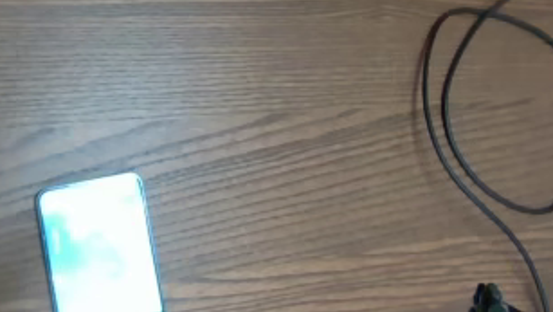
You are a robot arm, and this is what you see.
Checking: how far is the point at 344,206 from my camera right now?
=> Estimated at 19.8 inches.
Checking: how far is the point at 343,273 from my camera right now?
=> Estimated at 19.6 inches.
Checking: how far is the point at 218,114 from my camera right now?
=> Estimated at 18.2 inches.
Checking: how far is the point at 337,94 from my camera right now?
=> Estimated at 20.1 inches.
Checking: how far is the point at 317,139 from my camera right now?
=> Estimated at 19.6 inches.
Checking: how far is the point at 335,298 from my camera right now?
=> Estimated at 19.4 inches.
